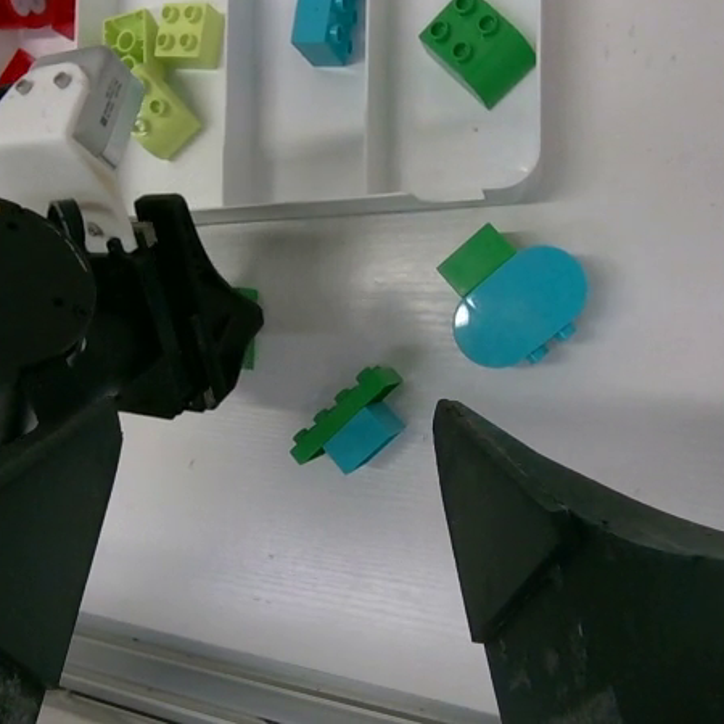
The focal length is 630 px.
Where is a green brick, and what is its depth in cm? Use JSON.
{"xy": [468, 39], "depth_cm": 29.8}
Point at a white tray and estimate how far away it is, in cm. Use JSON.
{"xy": [375, 135], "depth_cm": 32.3}
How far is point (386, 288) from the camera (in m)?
0.34
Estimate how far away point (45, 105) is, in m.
0.22
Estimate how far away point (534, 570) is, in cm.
8.6
